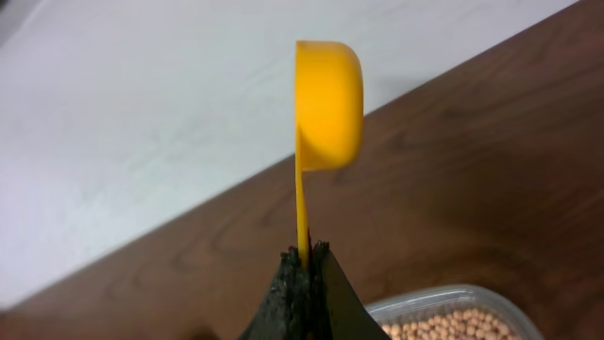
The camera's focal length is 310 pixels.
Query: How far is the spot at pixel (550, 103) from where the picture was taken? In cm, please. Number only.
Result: 34.1
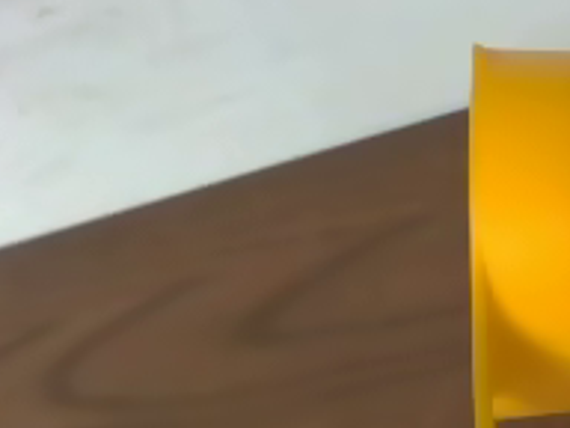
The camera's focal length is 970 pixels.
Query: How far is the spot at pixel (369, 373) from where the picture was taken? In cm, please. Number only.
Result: 43.5
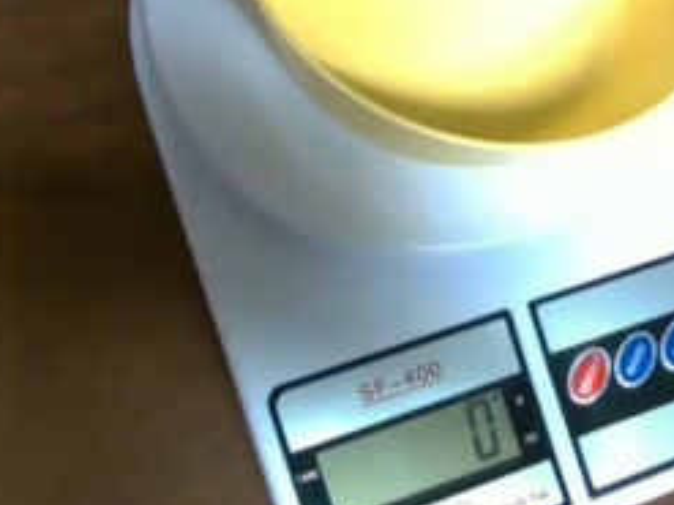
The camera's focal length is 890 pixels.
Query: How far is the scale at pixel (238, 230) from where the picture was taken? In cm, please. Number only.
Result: 22.9
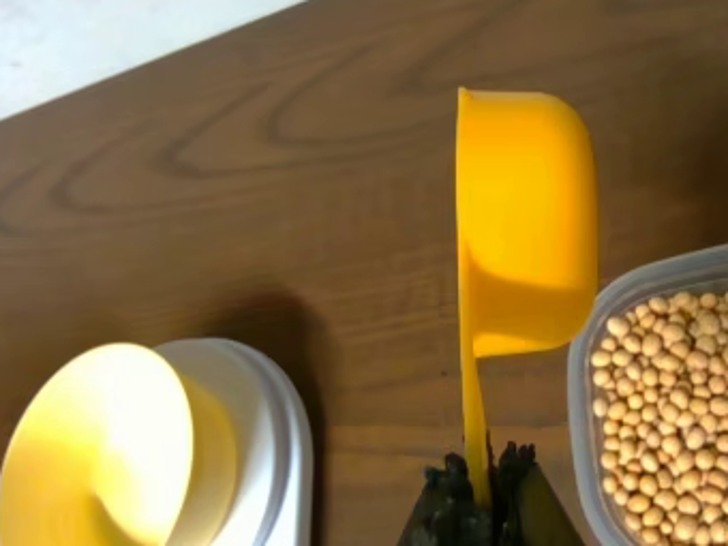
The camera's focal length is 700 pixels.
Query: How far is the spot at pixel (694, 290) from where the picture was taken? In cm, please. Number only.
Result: 24.2
